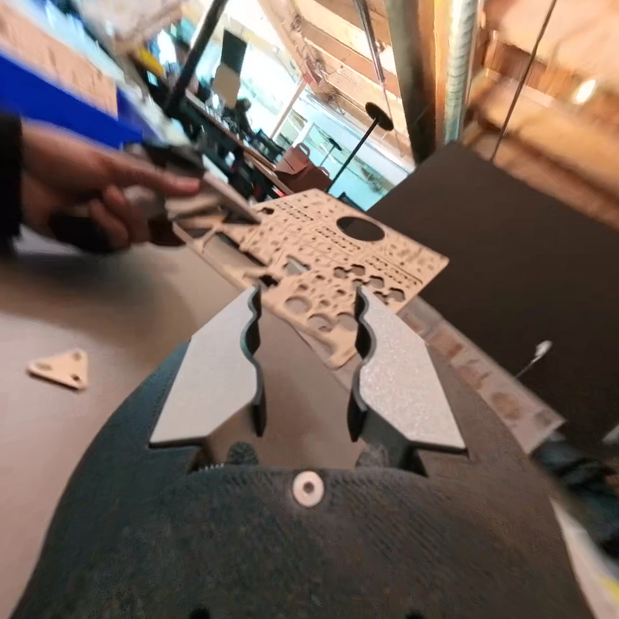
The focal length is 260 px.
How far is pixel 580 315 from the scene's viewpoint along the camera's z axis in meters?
0.359

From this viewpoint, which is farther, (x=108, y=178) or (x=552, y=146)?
(x=552, y=146)

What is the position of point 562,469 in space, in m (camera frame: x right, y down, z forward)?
(3.360, 2.134, 3.455)

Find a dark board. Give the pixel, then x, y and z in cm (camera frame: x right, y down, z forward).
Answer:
[502, 251], at (29.7, -8.9, 39.9)

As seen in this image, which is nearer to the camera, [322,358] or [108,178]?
[108,178]

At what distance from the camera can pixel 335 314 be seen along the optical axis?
185 millimetres

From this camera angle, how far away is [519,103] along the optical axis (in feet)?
11.173

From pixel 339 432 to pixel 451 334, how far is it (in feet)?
0.679

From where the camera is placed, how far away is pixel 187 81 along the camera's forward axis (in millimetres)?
1216

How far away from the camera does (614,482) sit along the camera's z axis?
1982 millimetres

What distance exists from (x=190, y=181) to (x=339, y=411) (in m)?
0.296

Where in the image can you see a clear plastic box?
(469,365)

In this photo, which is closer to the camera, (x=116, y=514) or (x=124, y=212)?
(x=116, y=514)

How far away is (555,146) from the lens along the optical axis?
327.9cm

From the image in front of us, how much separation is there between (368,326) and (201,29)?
167.5 cm

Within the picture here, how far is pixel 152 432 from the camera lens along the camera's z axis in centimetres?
6.4

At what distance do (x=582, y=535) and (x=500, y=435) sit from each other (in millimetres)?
783

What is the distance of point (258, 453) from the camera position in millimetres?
210

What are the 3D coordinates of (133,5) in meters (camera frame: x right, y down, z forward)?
(-0.533, -0.919, 0.787)
